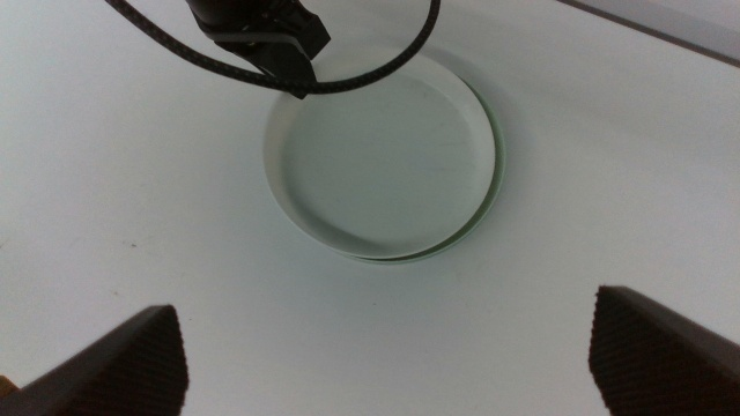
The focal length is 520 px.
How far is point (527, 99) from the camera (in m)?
0.45
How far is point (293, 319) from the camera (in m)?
0.41
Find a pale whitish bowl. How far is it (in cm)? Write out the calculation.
Pixel: (389, 156)
Edges: (275, 198), (495, 135)
Size in pixels = √((495 − 275)² + (198 − 135)²) = 229 px
Real size ≈ 19.0 cm
Depth = focal length × real size ÷ size in pixels = 520 × 19.0 ÷ 229 = 43.1 cm
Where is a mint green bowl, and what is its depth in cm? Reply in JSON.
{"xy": [494, 190], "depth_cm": 41.9}
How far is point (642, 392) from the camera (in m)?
0.10
